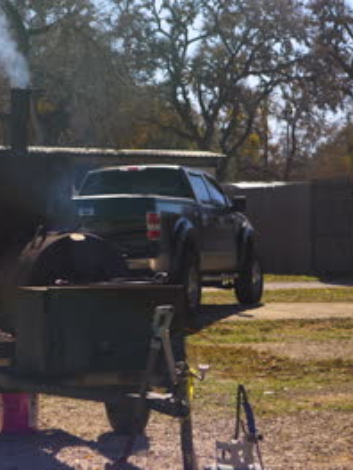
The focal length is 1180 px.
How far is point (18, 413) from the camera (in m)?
7.750
